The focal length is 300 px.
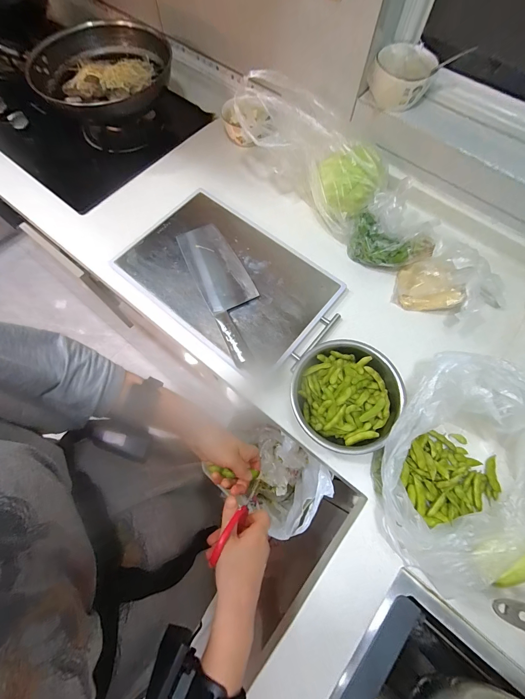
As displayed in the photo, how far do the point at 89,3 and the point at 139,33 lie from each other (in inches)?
20.05

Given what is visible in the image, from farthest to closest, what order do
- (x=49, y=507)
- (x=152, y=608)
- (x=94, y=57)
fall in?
(x=94, y=57)
(x=152, y=608)
(x=49, y=507)

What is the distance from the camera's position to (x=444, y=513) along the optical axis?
0.452 meters

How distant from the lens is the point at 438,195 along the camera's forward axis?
2.110ft

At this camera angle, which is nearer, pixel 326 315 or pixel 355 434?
pixel 355 434

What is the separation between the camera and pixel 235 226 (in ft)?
2.165

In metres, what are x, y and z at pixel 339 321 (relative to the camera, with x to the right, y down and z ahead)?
(0.153, -0.056, 0.585)

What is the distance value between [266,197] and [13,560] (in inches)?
29.36

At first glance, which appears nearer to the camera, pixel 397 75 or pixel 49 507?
pixel 49 507

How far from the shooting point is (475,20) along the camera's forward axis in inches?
20.54

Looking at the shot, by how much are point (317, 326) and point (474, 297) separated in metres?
0.289

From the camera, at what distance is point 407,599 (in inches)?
17.39

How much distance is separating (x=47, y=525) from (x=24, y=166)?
3.244 feet

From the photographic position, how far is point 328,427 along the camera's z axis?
468mm

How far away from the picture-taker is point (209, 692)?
271 mm

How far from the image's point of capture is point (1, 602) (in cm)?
17.3

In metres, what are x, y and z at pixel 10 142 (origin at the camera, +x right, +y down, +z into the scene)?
(-0.696, -0.572, 0.818)

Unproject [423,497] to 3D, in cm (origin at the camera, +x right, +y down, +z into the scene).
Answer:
(24.5, 22.6, 45.1)

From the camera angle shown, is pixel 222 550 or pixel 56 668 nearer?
pixel 56 668

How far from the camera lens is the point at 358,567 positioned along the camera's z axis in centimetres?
45.2

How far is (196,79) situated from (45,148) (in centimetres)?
45.8

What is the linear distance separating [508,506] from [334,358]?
0.312m

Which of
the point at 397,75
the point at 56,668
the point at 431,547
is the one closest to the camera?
the point at 56,668
